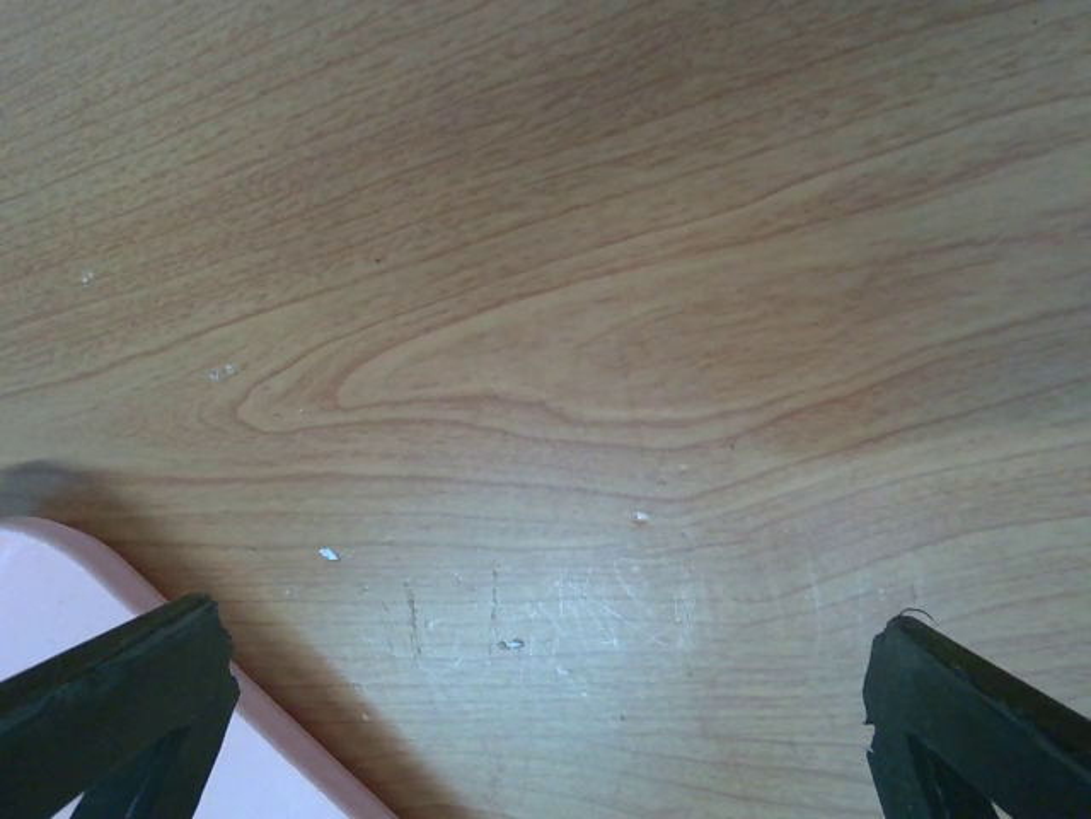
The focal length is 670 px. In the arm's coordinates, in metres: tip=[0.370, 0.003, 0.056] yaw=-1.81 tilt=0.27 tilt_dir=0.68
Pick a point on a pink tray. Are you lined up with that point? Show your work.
Pink tray: at (70, 589)
Spot straight below the gripper: (603, 512)
Gap right in the image ≈ -0.139 m
Gap up in the image ≈ -0.034 m
Image right, in the arm's axes = (cos(yaw), sin(yaw)) = (cos(-1.81), sin(-1.81)) = (-0.237, -0.972)
Image up, in the arm's axes = (-sin(yaw), cos(yaw)) = (0.972, -0.237)
Move = gap right × image right + gap up × image up = -0.139 × (-0.237, -0.972) + (-0.034) × (0.972, -0.237) = (0.000, 0.143) m
Goal = tip + move = (0.370, 0.003) + (0.000, 0.143) = (0.370, 0.146) m
Distance to move = √(0.000² + 0.143²) = 0.143 m
Lined up (within 0.02 m)? 0.143 ≥ 0.02, so no
